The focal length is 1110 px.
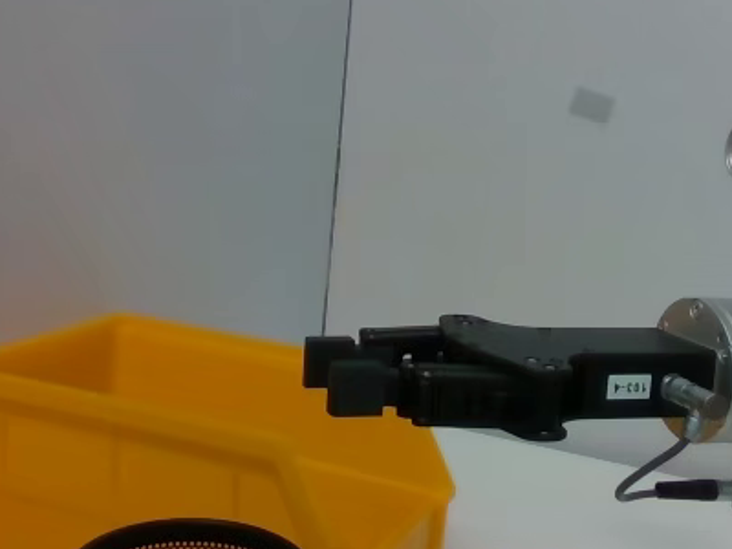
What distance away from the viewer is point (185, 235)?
0.71 metres

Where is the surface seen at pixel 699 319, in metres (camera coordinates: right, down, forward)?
(0.135, 0.018, 0.449)

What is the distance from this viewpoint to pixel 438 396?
1.365 feet

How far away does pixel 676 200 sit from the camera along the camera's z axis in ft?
2.64

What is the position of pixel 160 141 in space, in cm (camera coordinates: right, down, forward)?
(-12.2, -7.9, 66.5)

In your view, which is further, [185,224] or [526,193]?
[526,193]

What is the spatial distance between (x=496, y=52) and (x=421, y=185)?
4.61 inches

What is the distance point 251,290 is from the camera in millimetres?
799

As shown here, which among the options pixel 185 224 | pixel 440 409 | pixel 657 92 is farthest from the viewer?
pixel 657 92

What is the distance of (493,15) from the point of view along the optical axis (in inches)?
32.69

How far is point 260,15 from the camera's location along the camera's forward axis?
2.453ft

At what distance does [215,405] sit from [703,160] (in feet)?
1.31

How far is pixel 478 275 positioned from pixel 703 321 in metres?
0.42

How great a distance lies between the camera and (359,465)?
1.951 ft

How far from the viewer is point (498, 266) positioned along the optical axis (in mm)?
859

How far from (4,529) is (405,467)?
200mm

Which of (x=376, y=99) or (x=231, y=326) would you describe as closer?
(x=231, y=326)

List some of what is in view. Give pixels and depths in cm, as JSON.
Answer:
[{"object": "yellow trash can", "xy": [171, 434], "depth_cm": 48.4}]
